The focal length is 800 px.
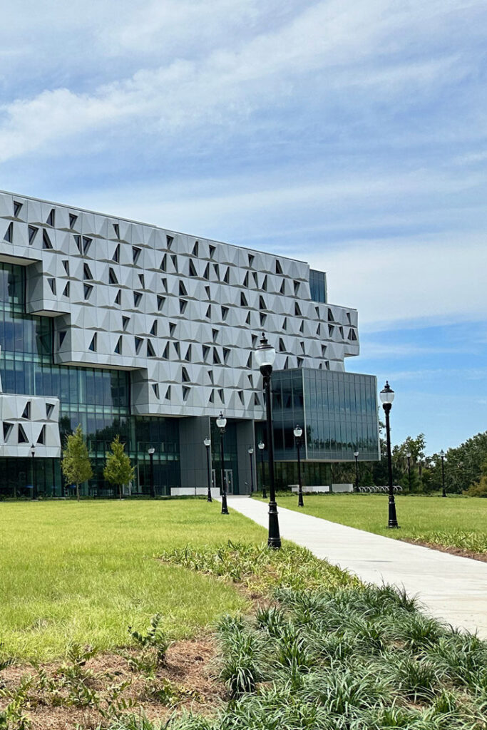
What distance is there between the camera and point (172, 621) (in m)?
9.14

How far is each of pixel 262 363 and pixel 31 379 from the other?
56.9 meters

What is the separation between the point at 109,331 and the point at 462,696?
69.9 meters

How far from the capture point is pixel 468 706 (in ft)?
19.9

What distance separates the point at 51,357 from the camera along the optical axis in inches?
2886

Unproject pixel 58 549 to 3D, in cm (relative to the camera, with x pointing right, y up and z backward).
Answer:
(-409, -410, -1767)

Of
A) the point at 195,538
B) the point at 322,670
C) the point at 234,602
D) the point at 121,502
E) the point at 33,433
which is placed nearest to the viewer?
the point at 322,670

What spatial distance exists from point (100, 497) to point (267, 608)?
222ft

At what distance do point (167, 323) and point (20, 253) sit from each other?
17118 mm

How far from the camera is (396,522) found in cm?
2614

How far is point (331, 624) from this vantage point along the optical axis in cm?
854

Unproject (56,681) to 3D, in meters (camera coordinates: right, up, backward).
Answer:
(-1.56, -2.65, -6.68)

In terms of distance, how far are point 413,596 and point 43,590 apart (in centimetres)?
530

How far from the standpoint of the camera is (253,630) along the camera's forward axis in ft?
27.0

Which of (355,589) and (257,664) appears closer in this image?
(257,664)

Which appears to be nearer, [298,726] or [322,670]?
[298,726]

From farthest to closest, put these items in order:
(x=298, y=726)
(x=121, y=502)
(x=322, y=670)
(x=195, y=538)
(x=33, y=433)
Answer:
(x=33, y=433)
(x=121, y=502)
(x=195, y=538)
(x=322, y=670)
(x=298, y=726)

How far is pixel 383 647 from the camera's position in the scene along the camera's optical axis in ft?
25.4

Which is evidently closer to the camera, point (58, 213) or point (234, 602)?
point (234, 602)

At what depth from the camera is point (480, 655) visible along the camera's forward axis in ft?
23.5

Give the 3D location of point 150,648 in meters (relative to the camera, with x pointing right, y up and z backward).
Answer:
(-0.91, -2.77, -7.79)

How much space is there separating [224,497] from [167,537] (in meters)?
16.3

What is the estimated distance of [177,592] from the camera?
1121 centimetres
